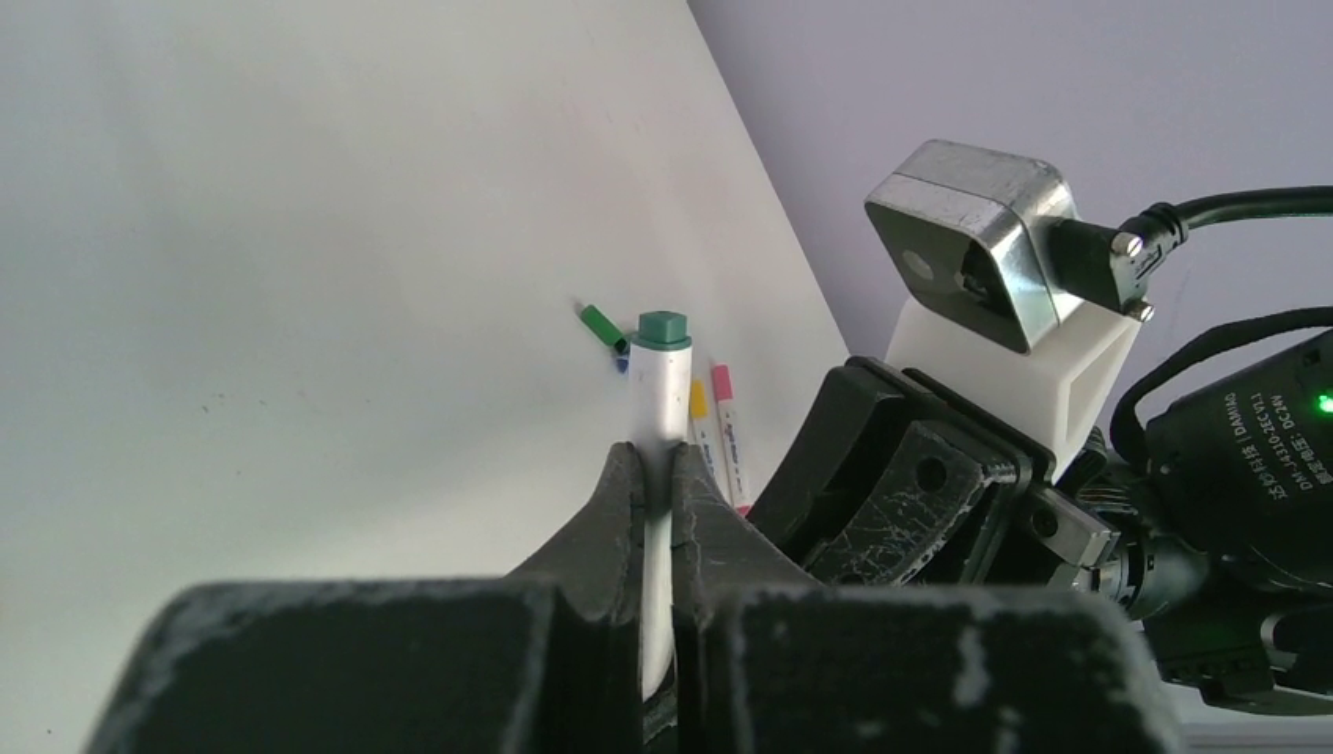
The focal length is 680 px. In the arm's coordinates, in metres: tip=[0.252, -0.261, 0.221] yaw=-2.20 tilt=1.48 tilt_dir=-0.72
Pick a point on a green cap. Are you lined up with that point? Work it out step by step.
Green cap: at (664, 325)
Going straight down, the gripper lands at: (297, 617)
Gap right in the picture ≈ -0.025 m, after correcting for the viewing angle (in raw pixels, the point is right of the landing spot)
Gap up in the picture ≈ 0.011 m
Picture right, in the arm's axes = (cos(yaw), sin(yaw)) = (cos(-2.20), sin(-2.20)) = (-0.589, -0.808)
Picture up, in the arm's axes = (-sin(yaw), cos(yaw)) = (0.808, -0.589)
Move = gap right × picture right + gap up × picture up = -0.025 × (-0.589, -0.808) + 0.011 × (0.808, -0.589) = (0.024, 0.014) m
Goal = tip + move = (0.252, -0.261) + (0.024, 0.014) = (0.276, -0.247) m
Distance to move = √(0.024² + 0.014²) = 0.028 m
Lined up (within 0.02 m)? 0.028 ≥ 0.02, so no
